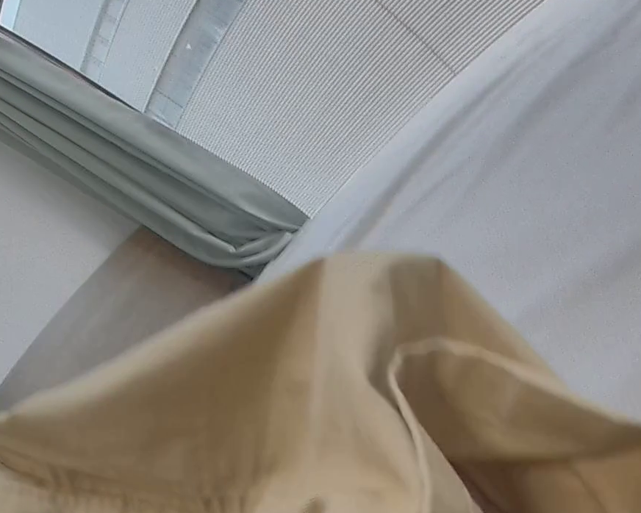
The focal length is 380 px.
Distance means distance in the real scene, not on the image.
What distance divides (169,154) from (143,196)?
16.6cm

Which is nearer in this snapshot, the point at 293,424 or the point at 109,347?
the point at 293,424

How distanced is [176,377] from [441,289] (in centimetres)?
12.7

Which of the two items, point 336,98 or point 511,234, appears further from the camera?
point 336,98

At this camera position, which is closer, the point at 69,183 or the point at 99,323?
the point at 99,323

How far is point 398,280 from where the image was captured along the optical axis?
0.416 ft

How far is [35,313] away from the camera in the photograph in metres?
0.997

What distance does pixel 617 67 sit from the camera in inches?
10.53

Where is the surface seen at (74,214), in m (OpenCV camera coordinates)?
(-0.877, -0.194, 1.302)

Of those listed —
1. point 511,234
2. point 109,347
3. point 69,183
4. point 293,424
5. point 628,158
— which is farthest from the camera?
point 69,183

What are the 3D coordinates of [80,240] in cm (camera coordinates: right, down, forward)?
(-82.2, -9.6, 124.8)

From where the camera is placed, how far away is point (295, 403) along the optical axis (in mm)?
168

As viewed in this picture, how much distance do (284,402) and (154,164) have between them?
50.11 inches

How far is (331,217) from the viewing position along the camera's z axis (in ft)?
3.145

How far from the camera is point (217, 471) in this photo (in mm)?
167

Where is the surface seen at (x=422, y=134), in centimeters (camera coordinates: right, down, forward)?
(18.8, -24.1, 73.4)

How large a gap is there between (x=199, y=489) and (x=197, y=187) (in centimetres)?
122.1

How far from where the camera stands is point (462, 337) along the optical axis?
0.120m

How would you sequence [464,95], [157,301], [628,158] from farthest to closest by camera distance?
[157,301] > [464,95] > [628,158]

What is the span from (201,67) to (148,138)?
280 millimetres

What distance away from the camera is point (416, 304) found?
124 millimetres

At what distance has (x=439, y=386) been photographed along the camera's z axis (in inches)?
4.33

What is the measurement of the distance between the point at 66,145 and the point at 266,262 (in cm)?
82.2
